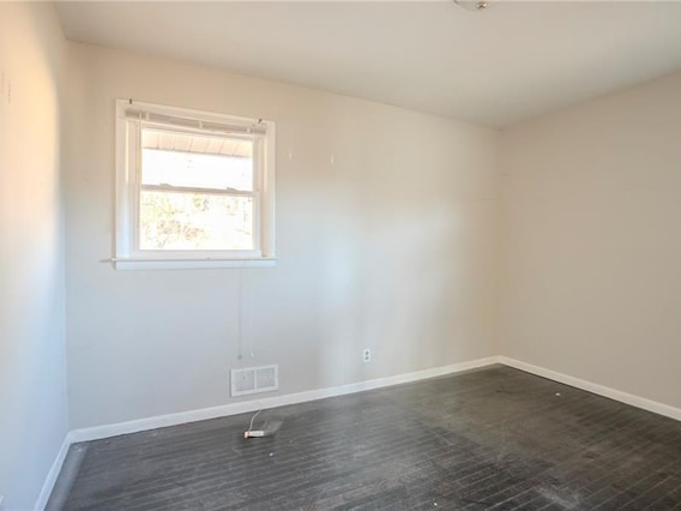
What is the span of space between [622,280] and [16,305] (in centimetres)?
407

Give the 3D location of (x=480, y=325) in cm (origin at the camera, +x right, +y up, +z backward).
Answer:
(153, -77, -419)

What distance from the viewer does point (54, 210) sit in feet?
7.16

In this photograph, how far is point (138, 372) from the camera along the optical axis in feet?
8.55

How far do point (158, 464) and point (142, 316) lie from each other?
3.12 feet

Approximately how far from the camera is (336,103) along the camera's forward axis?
10.8 feet

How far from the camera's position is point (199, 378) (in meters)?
2.79

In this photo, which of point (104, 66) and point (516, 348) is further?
point (516, 348)

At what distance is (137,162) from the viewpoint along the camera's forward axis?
2.62 metres

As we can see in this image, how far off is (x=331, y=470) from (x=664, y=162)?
3.31 m

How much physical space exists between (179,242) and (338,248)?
4.23ft

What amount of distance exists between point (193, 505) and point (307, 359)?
144cm

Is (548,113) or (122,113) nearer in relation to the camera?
(122,113)

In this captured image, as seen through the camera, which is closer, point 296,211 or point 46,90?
point 46,90

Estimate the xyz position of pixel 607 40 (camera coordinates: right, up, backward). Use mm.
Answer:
(1681, 1358, -2417)

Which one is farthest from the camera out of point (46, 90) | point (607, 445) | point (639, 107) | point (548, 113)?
point (548, 113)

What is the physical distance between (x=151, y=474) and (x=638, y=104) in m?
4.35

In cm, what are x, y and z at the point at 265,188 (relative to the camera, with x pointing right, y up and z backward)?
(-59, 53, -301)

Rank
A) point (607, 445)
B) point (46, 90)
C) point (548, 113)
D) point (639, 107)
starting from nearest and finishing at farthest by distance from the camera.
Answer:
point (46, 90), point (607, 445), point (639, 107), point (548, 113)

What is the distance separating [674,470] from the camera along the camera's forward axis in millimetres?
2214

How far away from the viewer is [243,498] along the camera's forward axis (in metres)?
1.93

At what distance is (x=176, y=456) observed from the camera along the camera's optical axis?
2308 mm

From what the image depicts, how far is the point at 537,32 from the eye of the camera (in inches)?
92.4
